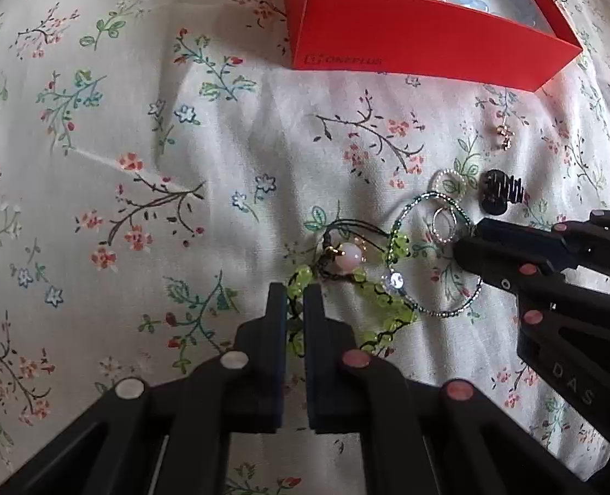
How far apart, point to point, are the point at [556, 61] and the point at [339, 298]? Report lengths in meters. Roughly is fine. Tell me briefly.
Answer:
The estimated distance from the point at [339, 298] to the point at [556, 61] is 0.20 meters.
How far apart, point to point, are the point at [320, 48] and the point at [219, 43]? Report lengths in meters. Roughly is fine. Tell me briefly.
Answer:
The estimated distance from the point at [219, 43] to the point at [320, 48] is 0.05 meters.
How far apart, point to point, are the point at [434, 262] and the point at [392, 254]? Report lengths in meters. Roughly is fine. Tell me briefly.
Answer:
The estimated distance from the point at [392, 254] to the point at [434, 262] is 0.02 meters.
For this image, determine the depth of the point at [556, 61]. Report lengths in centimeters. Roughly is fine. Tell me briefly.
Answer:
From where the picture was taken, the point at [556, 61] is about 14 centimeters away.
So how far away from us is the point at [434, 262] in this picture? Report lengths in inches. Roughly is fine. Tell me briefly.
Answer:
The range from the camera to the point at [434, 262] is 6 inches.
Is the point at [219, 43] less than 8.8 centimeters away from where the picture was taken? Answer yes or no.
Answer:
no
